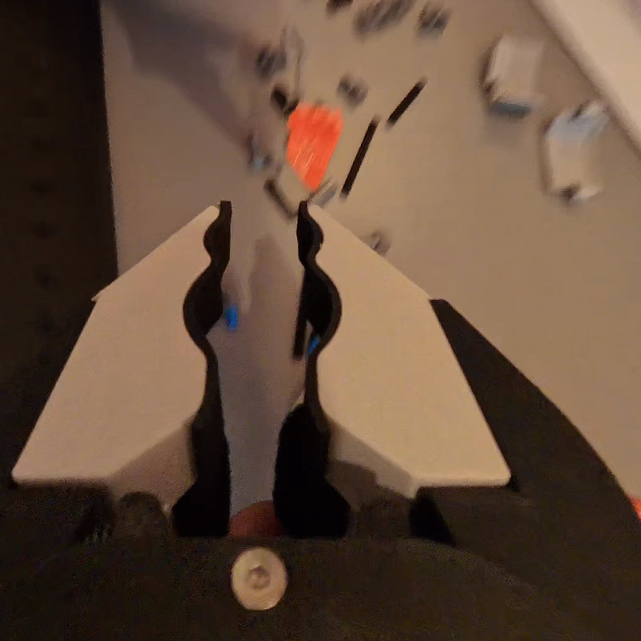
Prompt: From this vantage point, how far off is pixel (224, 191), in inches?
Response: 9.0 inches

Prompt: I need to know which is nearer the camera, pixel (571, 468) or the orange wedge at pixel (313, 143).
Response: Pixel (571, 468)

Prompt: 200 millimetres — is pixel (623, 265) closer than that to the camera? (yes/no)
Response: No

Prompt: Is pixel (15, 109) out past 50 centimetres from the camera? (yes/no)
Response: No

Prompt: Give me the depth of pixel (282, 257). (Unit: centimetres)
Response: 22.8 centimetres

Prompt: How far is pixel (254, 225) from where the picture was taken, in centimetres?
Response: 22.9 centimetres

